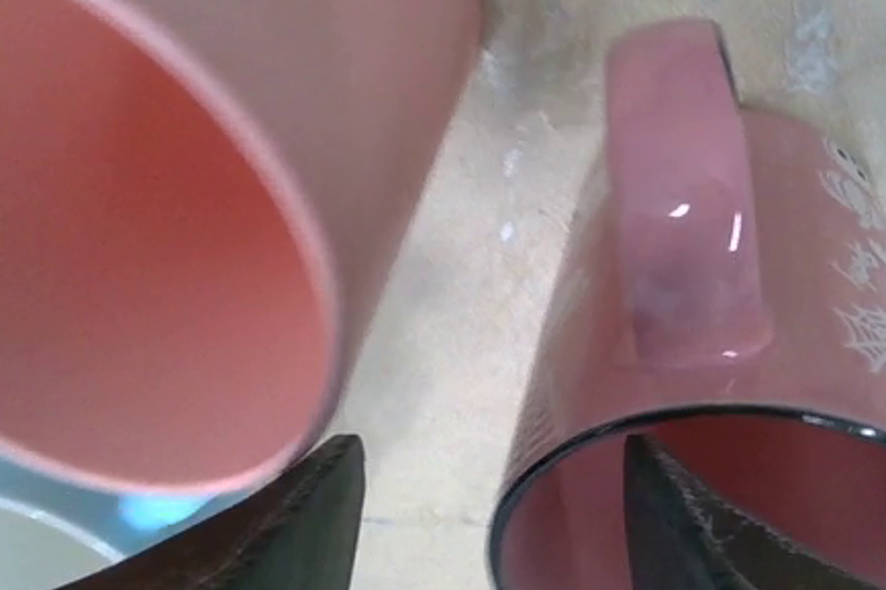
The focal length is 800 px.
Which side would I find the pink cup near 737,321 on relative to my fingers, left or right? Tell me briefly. Hmm, right.
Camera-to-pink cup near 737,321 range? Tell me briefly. 11.2 centimeters.
